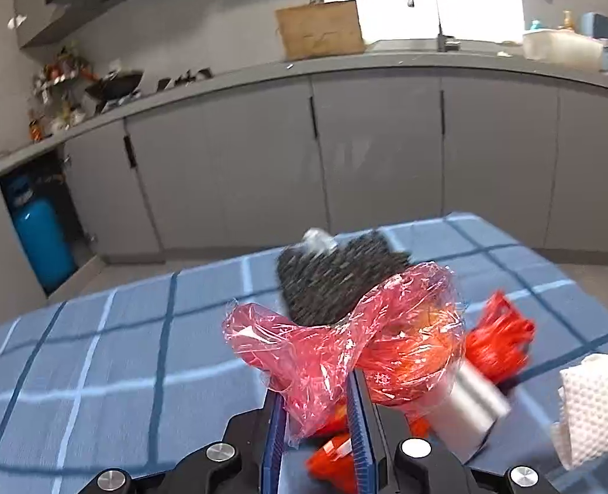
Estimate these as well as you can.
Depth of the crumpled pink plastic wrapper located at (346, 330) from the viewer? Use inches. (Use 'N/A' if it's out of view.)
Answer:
Approx. 5.2 inches
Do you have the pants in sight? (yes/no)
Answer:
No
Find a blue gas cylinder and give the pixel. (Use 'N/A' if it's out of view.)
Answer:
(42, 242)
